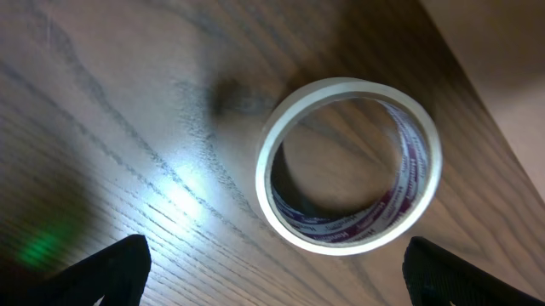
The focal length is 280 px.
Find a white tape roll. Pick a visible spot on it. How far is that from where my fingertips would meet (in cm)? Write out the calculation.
Where the fingertips would meet: at (272, 251), depth ≈ 9.5 cm
White tape roll: at (349, 235), depth ≈ 15.1 cm
Ahead = object depth - fingertip depth = 15.1 - 9.5 = 5.6 cm
Right of the fingertips ≈ 4.2 cm
Down from the fingertips ≈ 1.1 cm
Straight-line distance = √(ahead² + right² + down²) = √(5.6² + 4.2² + 1.1²) = 7.1 cm
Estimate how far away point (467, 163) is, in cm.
16.1
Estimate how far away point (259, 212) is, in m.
0.16
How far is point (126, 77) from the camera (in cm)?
13.2
